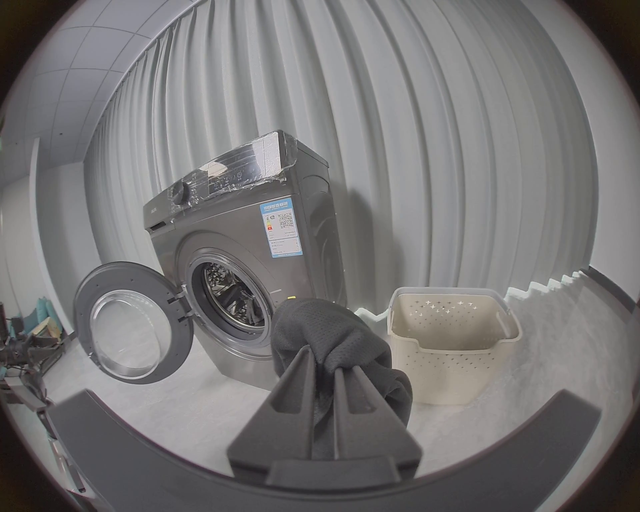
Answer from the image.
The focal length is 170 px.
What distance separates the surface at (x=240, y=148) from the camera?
around 29.4cm
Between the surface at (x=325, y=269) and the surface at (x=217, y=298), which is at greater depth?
the surface at (x=217, y=298)
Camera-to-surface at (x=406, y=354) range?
around 40.5cm
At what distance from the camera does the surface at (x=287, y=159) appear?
around 28.7cm
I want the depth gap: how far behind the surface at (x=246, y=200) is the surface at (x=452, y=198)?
around 35.7cm
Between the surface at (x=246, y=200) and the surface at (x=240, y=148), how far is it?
around 10.8cm
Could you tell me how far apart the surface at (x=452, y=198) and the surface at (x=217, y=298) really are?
around 117.8cm
